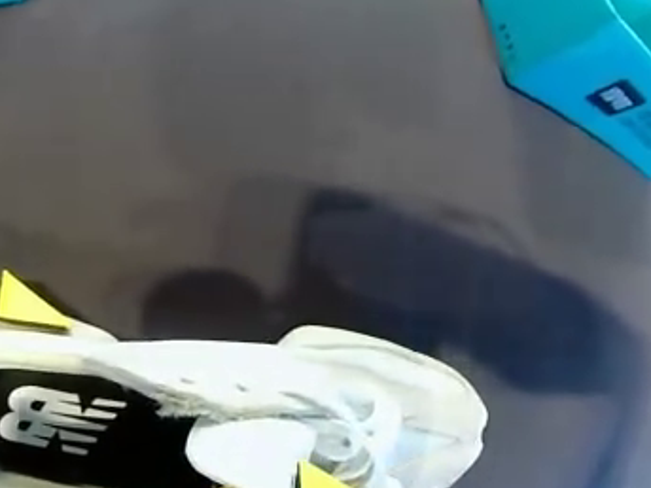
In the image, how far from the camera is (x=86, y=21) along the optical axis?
0.673 feet

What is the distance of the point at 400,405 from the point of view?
0.491 feet

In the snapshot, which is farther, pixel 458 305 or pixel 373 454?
pixel 458 305

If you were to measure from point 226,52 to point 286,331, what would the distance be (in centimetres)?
18.3

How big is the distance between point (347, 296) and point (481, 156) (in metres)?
0.167

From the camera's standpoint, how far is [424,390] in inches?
6.79

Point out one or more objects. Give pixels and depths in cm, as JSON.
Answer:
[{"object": "tongue", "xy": [245, 445], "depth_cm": 10.1}]

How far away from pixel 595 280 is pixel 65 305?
0.444m

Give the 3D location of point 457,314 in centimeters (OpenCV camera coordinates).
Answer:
(9.1, 4.6, 26.1)

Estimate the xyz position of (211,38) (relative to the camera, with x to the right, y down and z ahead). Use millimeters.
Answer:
(-71, -140, 234)

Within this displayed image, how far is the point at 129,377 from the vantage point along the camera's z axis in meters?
0.103

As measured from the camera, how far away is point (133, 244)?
19.4 centimetres

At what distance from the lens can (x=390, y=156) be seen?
0.865ft

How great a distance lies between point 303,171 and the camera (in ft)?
0.780

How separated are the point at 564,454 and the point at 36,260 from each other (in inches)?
17.51

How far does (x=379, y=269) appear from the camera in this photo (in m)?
0.244

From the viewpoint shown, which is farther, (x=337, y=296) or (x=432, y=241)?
(x=432, y=241)

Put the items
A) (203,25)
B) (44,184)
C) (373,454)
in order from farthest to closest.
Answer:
(203,25), (44,184), (373,454)
